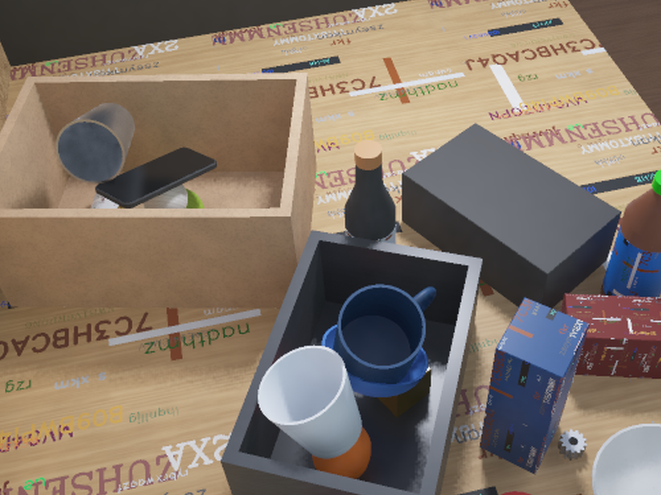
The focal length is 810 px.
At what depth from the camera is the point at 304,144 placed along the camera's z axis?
1036mm

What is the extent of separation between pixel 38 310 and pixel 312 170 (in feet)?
1.33

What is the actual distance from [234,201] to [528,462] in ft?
1.78

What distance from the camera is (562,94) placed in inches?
50.04

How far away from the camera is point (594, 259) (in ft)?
3.31

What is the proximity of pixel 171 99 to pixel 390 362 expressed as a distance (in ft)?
1.60

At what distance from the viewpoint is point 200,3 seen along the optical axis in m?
1.39

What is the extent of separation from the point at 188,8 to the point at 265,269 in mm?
629

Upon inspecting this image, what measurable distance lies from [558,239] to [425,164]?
0.20 meters

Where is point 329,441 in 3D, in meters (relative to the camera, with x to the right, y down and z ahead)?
(-0.001, 0.187, 0.787)

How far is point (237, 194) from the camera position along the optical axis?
1163 mm

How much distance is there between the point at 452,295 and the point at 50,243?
47.4cm

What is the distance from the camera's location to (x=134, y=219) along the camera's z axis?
0.92 metres

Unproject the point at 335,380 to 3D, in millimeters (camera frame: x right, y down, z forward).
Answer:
(5, 136, 829)

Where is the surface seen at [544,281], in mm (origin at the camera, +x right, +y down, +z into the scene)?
(246, 40, 936)

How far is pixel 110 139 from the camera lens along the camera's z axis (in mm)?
1064

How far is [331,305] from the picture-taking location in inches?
40.27

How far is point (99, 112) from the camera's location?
98.9cm
